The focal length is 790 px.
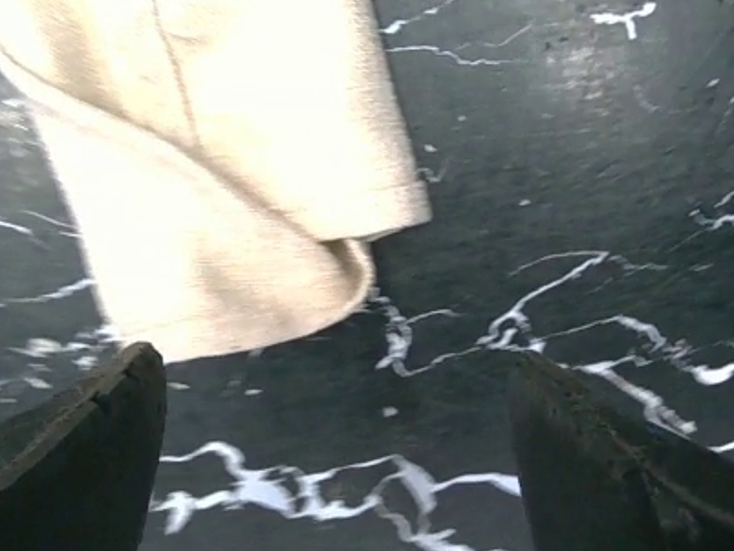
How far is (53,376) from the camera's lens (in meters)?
0.229

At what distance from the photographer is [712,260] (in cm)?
22.0

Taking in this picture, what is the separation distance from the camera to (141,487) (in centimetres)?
13.3

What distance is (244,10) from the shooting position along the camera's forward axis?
0.180 meters

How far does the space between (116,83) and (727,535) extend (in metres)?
0.168

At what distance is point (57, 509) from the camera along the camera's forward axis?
94 mm

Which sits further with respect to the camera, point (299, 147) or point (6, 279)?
point (6, 279)

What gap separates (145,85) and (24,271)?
71mm

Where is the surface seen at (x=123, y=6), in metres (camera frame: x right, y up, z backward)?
(-0.057, 0.062, -0.181)

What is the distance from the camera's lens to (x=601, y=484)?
9.8 centimetres

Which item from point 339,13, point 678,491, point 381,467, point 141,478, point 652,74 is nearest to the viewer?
point 678,491

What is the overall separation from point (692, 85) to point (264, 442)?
0.154 meters

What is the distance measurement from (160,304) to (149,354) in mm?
51

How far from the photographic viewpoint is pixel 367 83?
7.26 inches

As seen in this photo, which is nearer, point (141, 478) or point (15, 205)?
point (141, 478)

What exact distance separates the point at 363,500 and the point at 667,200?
0.121 metres

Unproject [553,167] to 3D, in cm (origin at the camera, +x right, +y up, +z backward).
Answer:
(5.0, 2.9, -21.5)

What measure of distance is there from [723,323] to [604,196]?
0.163ft

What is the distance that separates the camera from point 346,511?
9.27 inches

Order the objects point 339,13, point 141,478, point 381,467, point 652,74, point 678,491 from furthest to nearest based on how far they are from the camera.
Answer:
point 381,467 > point 652,74 > point 339,13 > point 141,478 > point 678,491

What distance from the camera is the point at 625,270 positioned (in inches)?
8.67

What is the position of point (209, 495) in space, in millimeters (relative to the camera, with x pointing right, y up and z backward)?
(-47, -65, -235)

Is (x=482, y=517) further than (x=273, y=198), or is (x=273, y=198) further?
(x=482, y=517)
